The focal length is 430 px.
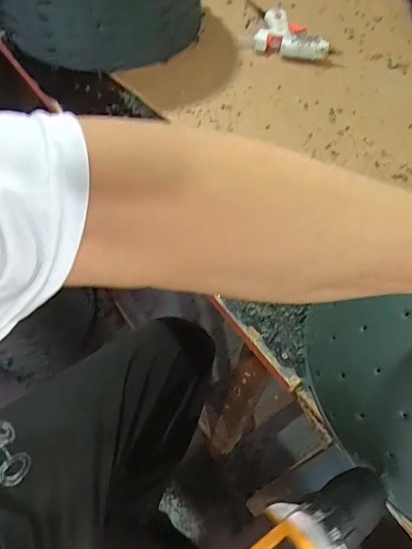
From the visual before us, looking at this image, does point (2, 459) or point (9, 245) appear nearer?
point (9, 245)

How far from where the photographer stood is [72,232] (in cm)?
16.6

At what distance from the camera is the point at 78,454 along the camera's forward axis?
1.561 feet

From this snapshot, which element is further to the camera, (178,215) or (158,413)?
(158,413)

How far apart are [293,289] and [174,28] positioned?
1.872 feet

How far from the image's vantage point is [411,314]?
0.985 ft

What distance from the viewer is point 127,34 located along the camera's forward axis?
628 millimetres

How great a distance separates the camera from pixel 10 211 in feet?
0.49

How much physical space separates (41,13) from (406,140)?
20.62 inches

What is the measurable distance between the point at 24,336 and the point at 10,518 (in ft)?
1.81

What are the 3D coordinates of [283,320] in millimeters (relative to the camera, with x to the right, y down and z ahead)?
(76, 45, 415)

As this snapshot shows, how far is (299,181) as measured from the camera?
0.19 metres

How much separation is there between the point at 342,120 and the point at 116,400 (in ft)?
1.56

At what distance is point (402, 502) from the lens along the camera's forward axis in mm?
314

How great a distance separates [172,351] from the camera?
1.797ft

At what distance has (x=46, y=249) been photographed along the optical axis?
16.3 cm

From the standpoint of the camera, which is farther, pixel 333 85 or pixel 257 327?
pixel 333 85

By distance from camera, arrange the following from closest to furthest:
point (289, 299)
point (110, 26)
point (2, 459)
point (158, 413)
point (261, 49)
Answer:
point (289, 299), point (2, 459), point (158, 413), point (110, 26), point (261, 49)

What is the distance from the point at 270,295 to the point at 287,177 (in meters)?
0.06

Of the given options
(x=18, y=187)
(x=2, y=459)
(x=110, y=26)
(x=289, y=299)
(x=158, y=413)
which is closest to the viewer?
(x=18, y=187)

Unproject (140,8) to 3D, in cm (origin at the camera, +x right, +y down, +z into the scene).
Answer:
(-8.8, -35.5, 58.3)

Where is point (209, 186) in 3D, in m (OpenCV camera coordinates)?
(0.001, -0.035, 0.173)

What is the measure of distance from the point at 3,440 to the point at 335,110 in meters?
0.59
